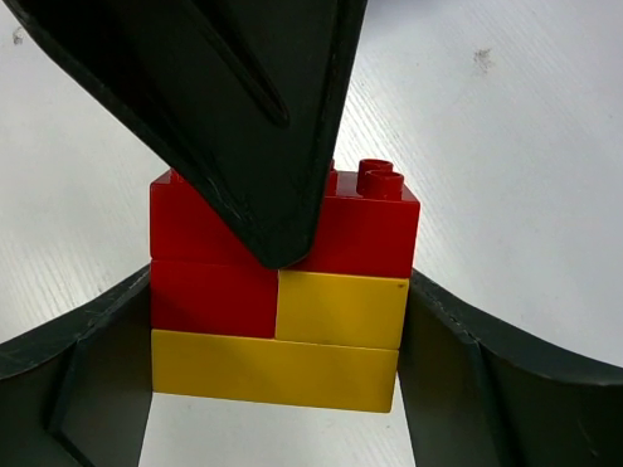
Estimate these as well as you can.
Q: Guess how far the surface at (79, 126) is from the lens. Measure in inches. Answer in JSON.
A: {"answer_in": 13.7}
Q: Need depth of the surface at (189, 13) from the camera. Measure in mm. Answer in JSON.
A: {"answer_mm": 77}
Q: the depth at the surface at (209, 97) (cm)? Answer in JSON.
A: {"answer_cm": 9.0}
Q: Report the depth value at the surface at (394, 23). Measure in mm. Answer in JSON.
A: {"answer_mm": 369}
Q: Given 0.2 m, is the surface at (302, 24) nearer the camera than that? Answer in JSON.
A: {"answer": true}
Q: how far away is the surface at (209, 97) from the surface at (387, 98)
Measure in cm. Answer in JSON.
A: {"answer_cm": 28.4}
